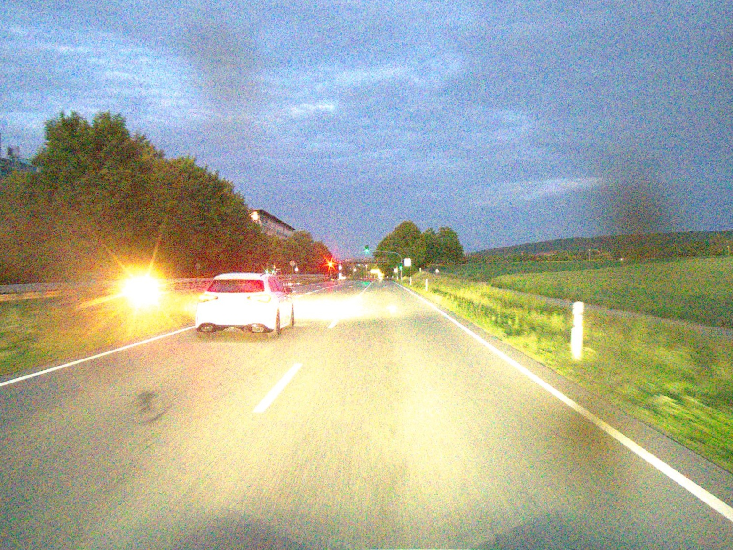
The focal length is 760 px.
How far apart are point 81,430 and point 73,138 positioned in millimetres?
53499

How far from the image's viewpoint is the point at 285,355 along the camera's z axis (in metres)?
13.4

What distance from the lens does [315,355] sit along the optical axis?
44.4 ft

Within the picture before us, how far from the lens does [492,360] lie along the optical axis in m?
12.8

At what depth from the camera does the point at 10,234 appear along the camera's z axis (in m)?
65.6

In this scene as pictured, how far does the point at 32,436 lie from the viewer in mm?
6934

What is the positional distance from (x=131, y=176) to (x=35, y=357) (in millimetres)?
44076

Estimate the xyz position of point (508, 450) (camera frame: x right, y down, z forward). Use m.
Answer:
(1.22, 1.43, 6.49)

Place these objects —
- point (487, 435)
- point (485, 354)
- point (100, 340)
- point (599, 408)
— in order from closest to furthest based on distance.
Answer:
point (487, 435)
point (599, 408)
point (485, 354)
point (100, 340)

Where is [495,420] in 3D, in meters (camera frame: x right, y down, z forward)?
(1.34, 1.43, 7.81)

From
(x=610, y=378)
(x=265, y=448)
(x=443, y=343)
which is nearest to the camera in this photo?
(x=265, y=448)

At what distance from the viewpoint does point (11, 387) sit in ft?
31.9

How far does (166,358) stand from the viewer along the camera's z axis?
1290 centimetres

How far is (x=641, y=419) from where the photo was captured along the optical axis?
7.88 metres

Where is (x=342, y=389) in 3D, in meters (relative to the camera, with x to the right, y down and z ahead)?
(-0.30, 1.38, 9.57)

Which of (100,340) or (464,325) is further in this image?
(464,325)

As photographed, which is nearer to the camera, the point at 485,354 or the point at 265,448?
the point at 265,448

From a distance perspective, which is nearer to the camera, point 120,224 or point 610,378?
point 610,378

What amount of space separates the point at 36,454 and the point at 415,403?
13.3 feet

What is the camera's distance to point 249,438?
694 centimetres

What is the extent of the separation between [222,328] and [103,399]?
6.48m

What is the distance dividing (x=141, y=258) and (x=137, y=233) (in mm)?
8460

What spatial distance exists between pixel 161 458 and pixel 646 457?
3969 millimetres
